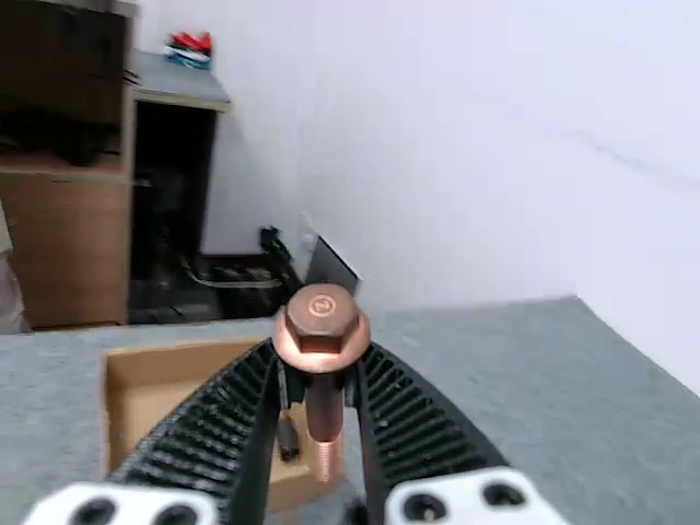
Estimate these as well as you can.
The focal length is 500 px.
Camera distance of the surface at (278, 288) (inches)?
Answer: The surface at (278, 288) sits about 67.3 in away.
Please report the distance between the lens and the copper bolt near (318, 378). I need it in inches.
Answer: That's 4.6 in.
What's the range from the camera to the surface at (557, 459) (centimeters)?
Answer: Somewhere near 45.8 cm.
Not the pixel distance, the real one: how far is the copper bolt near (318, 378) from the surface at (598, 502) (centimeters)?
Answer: Looks like 41.8 cm.
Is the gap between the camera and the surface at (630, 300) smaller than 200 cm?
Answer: yes
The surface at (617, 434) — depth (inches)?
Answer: The depth is 19.6 in.
